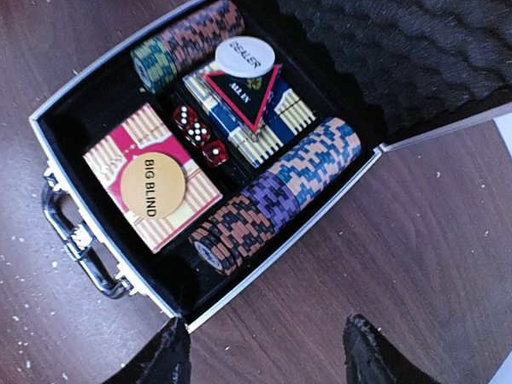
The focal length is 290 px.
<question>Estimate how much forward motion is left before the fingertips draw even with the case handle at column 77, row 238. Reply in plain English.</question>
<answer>In the pointing direction, the distance still to close between the jaws and the case handle at column 77, row 238 is 8 cm.</answer>
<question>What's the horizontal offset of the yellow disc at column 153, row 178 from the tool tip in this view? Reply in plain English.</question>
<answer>The side-to-side move that centers the gripper on the yellow disc at column 153, row 178 is 8 cm to the left.</answer>
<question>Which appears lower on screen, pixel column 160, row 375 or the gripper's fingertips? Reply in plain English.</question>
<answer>Pixel column 160, row 375 is lower in the picture.</answer>
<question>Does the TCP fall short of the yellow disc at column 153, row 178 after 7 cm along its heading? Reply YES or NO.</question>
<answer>YES</answer>
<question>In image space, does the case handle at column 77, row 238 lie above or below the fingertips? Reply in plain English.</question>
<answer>In the picture, the case handle at column 77, row 238 is above the fingertips.</answer>
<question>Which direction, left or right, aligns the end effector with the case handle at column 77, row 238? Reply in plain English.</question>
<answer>Relative to the end effector, the case handle at column 77, row 238 falls on the left.</answer>
